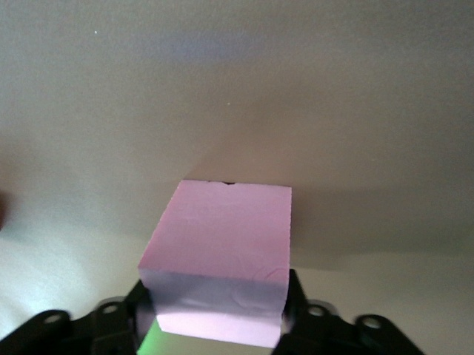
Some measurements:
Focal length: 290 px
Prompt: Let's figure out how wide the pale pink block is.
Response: About 6.1 cm

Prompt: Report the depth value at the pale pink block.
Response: About 11.8 cm

